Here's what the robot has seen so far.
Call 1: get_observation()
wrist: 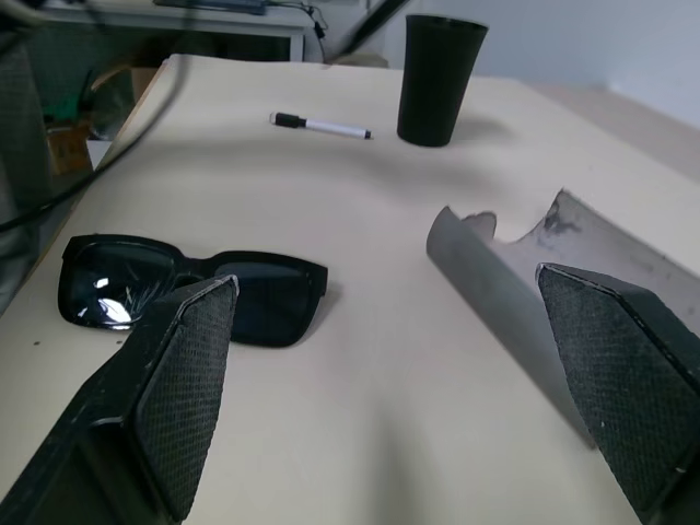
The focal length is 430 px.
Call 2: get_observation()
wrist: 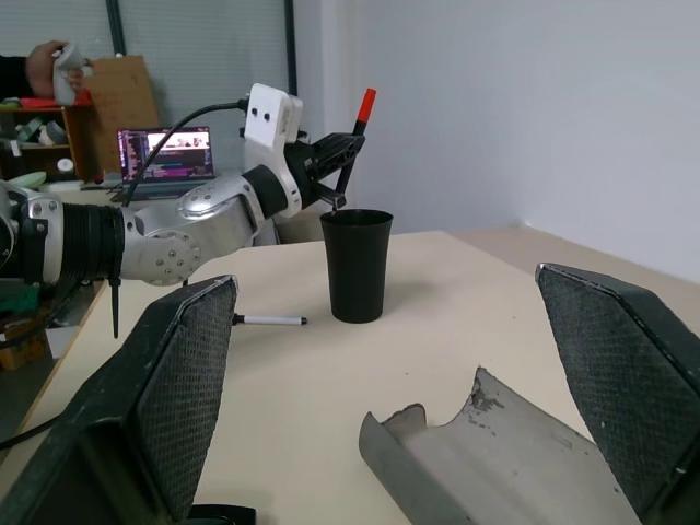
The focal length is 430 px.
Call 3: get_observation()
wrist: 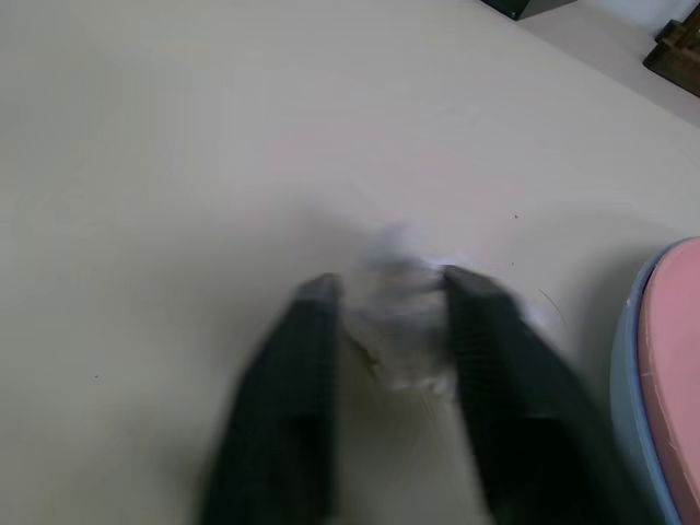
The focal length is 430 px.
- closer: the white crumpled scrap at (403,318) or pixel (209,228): The white crumpled scrap at (403,318).
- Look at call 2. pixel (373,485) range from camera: 27.0 centimeters.
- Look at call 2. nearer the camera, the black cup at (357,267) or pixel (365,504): Pixel (365,504).
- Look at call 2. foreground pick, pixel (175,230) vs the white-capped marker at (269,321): Pixel (175,230).
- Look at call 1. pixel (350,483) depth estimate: 16.4 centimeters.
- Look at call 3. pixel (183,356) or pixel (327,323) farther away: Pixel (183,356).
